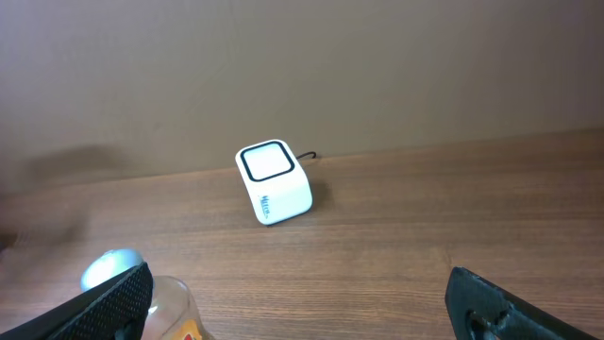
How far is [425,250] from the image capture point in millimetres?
350

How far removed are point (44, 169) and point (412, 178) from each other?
89.7cm

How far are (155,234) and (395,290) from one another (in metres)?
0.379

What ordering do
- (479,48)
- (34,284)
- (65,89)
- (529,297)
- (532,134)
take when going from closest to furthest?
1. (529,297)
2. (34,284)
3. (479,48)
4. (532,134)
5. (65,89)

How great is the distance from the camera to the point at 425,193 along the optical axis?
450 millimetres

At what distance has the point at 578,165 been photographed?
0.439 meters

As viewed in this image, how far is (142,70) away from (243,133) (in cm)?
23.6

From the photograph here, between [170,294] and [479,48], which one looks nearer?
[170,294]

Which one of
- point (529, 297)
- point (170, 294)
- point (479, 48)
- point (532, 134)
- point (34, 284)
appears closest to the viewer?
point (170, 294)

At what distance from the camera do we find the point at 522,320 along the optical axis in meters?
0.064

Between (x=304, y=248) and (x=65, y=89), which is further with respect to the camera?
(x=65, y=89)

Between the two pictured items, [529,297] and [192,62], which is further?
[192,62]

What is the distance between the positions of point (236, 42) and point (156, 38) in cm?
16.0

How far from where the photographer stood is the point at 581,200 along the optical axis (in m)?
0.372

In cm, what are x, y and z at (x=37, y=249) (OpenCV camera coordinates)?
(-45.4, 14.0, 52.6)

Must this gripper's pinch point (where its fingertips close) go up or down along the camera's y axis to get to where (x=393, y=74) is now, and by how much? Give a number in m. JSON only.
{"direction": "up", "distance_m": 0.203}

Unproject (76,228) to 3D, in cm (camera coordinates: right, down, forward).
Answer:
(-41.7, 11.1, 56.9)

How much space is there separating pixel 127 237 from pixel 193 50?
0.357 m

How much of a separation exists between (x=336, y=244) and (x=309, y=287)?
0.075 metres

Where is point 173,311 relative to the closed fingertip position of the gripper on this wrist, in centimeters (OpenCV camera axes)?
(-8.1, 5.6, 10.0)

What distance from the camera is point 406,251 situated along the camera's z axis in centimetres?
35.4

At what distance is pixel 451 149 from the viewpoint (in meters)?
0.556

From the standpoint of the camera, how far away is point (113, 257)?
0.553ft

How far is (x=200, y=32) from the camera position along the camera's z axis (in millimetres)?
562

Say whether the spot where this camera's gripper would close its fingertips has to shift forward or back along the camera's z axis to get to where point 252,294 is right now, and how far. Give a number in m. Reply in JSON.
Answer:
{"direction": "forward", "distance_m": 0.247}

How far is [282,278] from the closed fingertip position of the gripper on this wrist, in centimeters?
27.7

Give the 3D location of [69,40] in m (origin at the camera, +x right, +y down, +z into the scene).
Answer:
(-0.464, -0.260, 0.612)
